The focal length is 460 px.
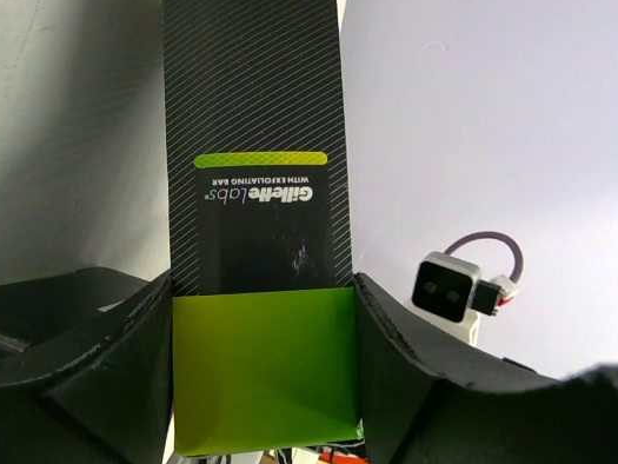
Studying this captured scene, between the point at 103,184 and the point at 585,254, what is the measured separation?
29.00 inches

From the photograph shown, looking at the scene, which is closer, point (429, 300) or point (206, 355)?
point (206, 355)

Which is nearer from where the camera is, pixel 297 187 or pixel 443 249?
pixel 297 187

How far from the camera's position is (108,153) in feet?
0.647

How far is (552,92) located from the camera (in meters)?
0.639

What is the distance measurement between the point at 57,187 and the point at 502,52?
0.626m

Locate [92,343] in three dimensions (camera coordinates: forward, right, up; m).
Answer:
(0.084, -0.040, -0.021)

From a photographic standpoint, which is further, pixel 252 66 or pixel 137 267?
pixel 137 267

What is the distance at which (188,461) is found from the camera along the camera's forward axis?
475 millimetres

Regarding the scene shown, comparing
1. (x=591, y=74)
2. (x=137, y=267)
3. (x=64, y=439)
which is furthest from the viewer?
(x=591, y=74)

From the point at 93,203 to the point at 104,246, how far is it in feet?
0.084

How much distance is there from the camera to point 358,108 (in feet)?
2.340

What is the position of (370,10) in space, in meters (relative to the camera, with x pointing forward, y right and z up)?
(0.649, 0.086, 0.313)

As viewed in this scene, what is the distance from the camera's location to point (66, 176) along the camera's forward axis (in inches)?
6.86

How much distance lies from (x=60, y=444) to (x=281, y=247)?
0.249ft

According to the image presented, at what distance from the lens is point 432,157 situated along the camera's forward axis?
71.8 cm

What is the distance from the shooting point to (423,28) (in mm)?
644

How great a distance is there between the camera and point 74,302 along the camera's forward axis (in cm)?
15.8

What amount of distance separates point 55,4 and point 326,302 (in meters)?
0.130

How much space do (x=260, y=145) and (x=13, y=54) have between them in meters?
0.082

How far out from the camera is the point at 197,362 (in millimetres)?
123

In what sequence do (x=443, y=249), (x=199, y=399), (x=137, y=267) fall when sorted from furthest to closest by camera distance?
(x=443, y=249), (x=137, y=267), (x=199, y=399)

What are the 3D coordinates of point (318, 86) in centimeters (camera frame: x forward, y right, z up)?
(13.7, 0.3, 4.3)
